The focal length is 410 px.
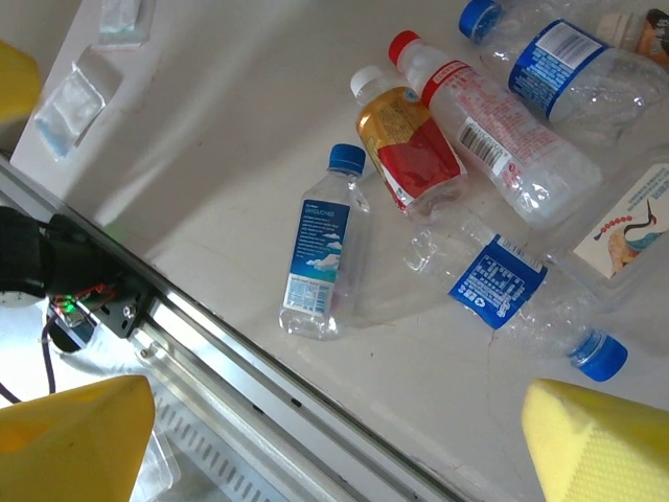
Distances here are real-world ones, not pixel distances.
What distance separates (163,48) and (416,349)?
45.9 centimetres

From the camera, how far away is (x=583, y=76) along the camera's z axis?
0.880 ft

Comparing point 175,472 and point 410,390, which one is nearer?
point 410,390

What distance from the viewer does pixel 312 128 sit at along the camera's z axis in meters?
0.40

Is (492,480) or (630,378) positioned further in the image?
(492,480)

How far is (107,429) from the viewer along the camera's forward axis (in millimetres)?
76

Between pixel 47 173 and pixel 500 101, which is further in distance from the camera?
pixel 47 173

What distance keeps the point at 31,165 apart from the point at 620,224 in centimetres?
68.4

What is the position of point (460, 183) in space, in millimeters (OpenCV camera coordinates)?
(96, -50, 307)

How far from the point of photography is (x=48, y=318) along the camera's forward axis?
0.52m

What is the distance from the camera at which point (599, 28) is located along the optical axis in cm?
29.2

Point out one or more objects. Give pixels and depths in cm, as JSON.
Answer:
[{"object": "crushed bottle", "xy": [512, 288], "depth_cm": 26.6}, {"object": "white-capped bottle", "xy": [408, 152], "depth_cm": 30.4}, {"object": "red-capped bottle", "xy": [491, 130], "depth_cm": 28.6}]

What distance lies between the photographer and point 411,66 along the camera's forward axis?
1.117 ft

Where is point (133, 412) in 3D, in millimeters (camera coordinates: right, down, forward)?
(-42, 34, 86)

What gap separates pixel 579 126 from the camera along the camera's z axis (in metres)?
0.28

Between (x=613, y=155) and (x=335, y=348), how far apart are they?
0.877 ft

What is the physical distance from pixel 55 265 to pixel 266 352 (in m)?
0.23

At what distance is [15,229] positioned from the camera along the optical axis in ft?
1.25
